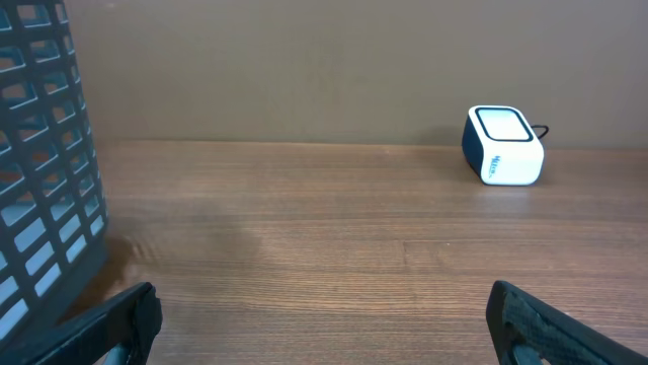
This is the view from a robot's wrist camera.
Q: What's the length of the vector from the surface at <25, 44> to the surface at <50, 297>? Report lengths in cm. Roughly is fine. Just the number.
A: 19
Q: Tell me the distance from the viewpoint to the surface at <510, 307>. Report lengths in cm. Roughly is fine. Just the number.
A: 8
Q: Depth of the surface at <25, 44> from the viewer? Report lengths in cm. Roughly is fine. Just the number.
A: 23
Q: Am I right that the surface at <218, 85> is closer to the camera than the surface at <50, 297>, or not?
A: nope
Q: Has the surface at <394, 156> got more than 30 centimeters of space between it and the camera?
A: yep
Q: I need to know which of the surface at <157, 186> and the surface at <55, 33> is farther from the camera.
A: surface at <157, 186>
